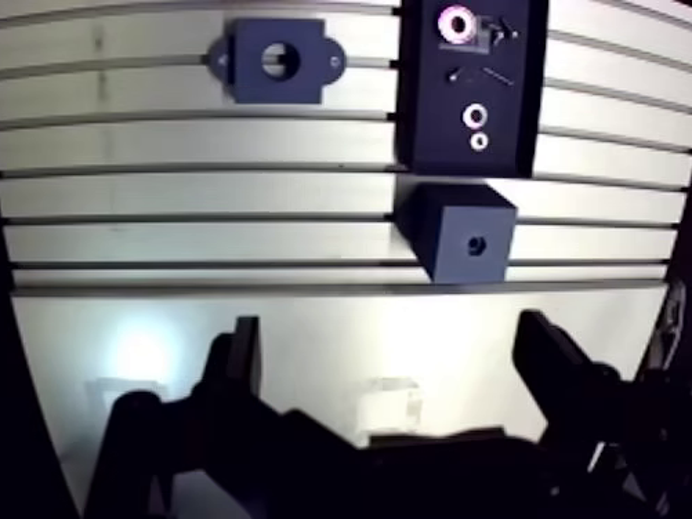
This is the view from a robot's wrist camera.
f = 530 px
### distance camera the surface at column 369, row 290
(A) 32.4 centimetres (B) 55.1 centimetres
B

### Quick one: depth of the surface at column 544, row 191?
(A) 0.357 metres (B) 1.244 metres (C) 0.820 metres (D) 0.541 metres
D

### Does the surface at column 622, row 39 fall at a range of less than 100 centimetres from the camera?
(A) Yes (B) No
A

